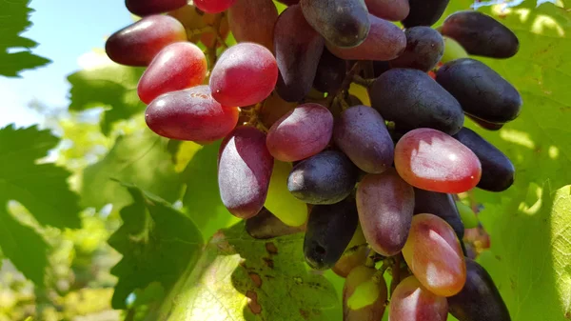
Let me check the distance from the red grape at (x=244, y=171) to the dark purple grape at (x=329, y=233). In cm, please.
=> 3.3 cm
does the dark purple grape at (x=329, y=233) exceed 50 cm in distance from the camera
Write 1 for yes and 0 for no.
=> 0
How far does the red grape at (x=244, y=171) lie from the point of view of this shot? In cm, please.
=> 27.0 cm
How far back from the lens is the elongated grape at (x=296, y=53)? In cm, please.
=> 27.5 cm
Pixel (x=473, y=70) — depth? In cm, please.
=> 29.0 cm
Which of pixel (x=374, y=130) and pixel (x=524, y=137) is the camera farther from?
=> Pixel (x=524, y=137)
